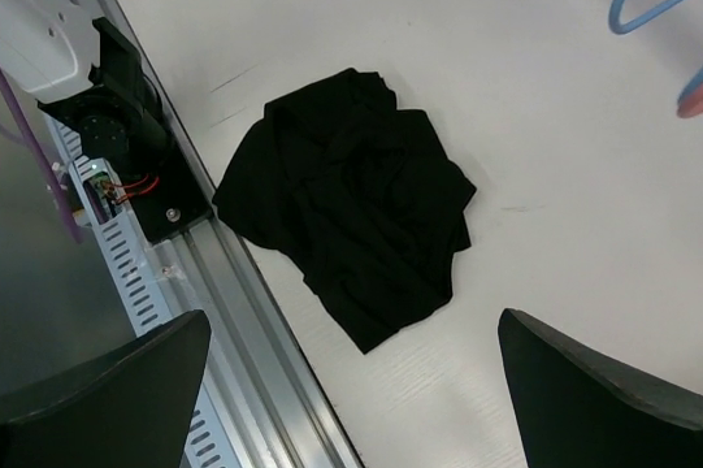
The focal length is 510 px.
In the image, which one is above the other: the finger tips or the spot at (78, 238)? the spot at (78, 238)
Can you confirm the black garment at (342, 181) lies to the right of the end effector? no
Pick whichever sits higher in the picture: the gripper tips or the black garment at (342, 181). the black garment at (342, 181)
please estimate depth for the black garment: 42.1 cm
